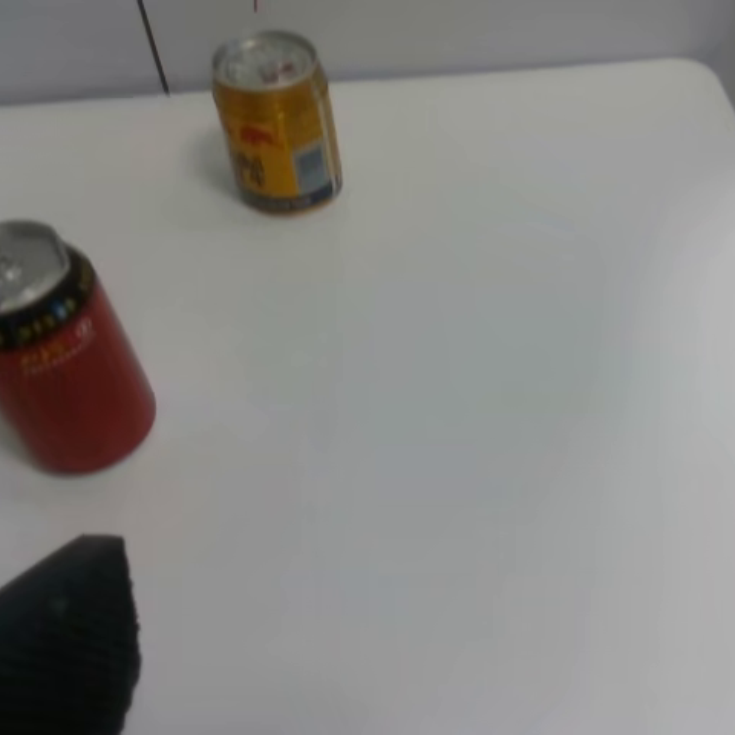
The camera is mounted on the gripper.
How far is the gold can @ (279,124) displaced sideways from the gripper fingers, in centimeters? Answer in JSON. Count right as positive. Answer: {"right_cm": -10}
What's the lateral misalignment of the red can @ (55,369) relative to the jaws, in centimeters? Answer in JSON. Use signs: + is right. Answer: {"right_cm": -17}
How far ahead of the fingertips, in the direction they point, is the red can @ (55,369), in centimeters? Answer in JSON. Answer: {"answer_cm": 27}
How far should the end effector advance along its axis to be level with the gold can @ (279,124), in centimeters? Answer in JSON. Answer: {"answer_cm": 43}
